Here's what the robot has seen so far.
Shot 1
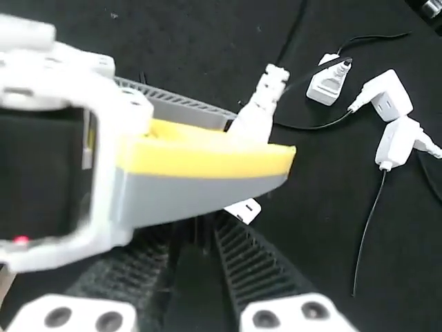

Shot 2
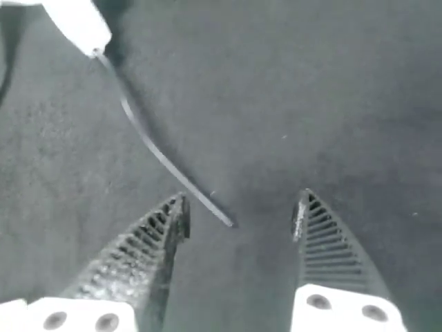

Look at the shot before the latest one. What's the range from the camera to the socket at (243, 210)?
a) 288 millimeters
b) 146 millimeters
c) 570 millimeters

a) 288 millimeters

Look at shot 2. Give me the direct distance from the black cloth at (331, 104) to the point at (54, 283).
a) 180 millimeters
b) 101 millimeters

a) 180 millimeters

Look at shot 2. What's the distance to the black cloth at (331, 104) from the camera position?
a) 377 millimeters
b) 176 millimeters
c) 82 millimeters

b) 176 millimeters

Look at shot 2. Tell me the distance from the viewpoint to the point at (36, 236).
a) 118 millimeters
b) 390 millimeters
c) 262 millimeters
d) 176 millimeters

d) 176 millimeters

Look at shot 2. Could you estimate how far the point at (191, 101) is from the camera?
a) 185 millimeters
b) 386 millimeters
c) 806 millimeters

a) 185 millimeters

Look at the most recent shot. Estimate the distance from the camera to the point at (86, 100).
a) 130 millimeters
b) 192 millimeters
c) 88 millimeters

b) 192 millimeters

